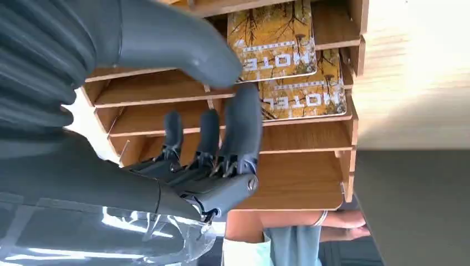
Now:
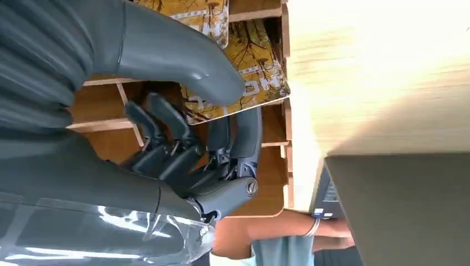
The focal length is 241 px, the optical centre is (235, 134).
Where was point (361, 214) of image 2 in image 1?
[374, 204]
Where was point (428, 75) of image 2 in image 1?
[445, 75]
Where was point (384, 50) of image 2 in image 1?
[404, 52]
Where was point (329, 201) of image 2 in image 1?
hidden
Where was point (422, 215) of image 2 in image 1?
[432, 207]
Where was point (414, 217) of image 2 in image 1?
[424, 208]
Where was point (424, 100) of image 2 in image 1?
[439, 99]
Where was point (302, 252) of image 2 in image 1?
[310, 239]
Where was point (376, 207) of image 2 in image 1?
[389, 198]
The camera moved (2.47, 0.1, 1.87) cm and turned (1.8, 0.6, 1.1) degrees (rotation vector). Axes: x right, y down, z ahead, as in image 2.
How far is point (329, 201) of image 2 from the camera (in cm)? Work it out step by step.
Same point in image 1: hidden, so can't triangulate
Depth ≈ 48.0 cm
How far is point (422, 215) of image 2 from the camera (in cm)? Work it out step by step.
Same point in image 1: (432, 207)
Lens distortion: small
Without the rotation = (432, 207) rotated by (-1.8, -0.6, -1.1) degrees = (431, 211)
Parallax in x = 431 - 422 = 9 px, too small to triangulate
Depth ≈ 24.0 cm
